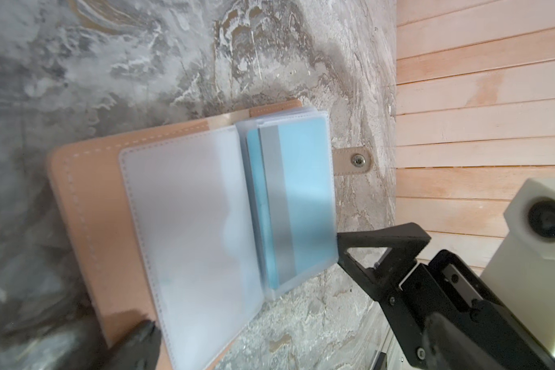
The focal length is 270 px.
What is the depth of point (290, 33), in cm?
20.1
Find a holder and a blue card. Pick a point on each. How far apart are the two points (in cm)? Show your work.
Holder: pixel (87, 220), depth ≈ 7.7 cm
Blue card: pixel (304, 196), depth ≈ 16.2 cm
Offset across the image ≈ 6.6 cm
Depth offset = 16.2 − 7.7 = 8.5 cm
Distance = √(offset across the image² + depth offset²) = √(6.6² + 8.5²) = 10.8 cm
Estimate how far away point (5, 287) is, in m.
0.074
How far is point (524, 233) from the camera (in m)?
0.146
